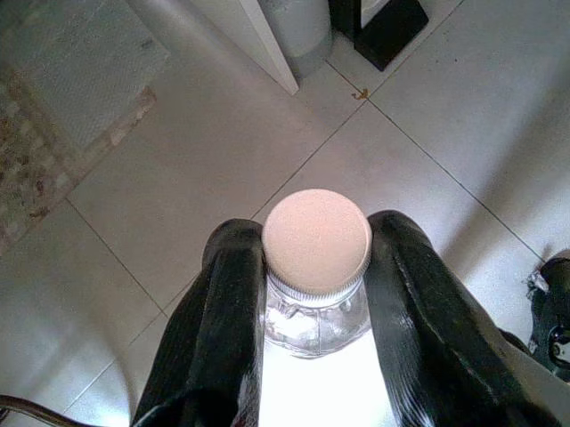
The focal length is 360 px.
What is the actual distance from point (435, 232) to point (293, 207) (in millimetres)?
604

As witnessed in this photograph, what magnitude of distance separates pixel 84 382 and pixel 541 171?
1000 millimetres

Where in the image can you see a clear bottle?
(315, 308)

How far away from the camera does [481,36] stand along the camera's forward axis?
0.626 meters

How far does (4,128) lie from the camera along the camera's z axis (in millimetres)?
847

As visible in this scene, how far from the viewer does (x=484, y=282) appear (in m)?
0.612

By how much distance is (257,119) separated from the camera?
0.707m

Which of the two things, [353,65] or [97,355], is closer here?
[353,65]

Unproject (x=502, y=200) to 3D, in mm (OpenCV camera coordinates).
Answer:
(364, -18, 610)

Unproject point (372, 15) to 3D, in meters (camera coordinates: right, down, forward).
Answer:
(0.143, -0.330, 0.608)

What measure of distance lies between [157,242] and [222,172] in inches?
8.10

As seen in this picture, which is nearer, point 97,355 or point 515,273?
point 515,273

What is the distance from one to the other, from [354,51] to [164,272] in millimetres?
577

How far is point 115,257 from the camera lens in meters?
0.785

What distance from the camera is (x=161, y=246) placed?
75.7 centimetres

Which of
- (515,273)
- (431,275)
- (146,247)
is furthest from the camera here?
(146,247)

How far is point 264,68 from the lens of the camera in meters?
0.693

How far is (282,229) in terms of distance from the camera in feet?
0.285
